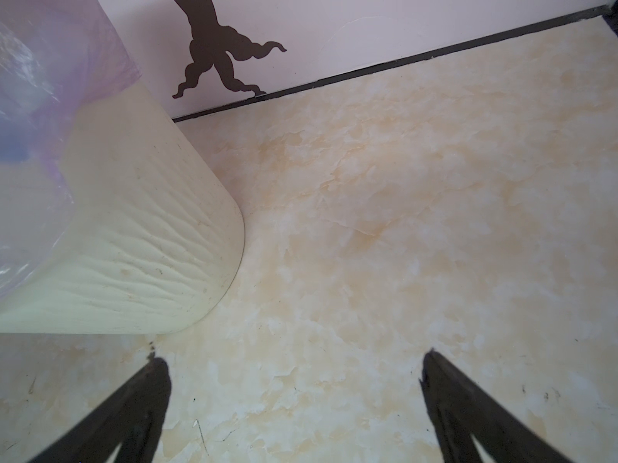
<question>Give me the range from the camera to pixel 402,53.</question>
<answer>17.4 inches</answer>
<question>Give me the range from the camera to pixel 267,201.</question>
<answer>15.0 inches</answer>
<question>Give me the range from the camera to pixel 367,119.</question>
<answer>15.4 inches</answer>
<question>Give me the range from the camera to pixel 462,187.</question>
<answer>12.5 inches</answer>
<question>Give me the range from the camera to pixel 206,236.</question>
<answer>10.9 inches</answer>
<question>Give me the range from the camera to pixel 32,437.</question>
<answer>13.2 inches</answer>
